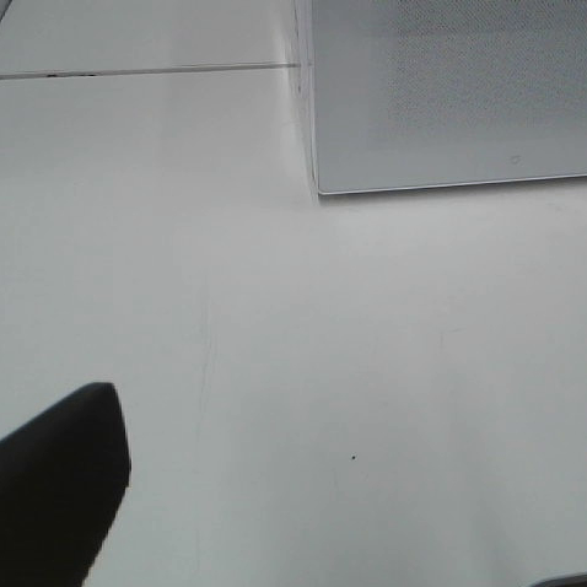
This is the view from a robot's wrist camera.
end effector tip to the microwave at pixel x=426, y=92 distance: 15.4 inches.
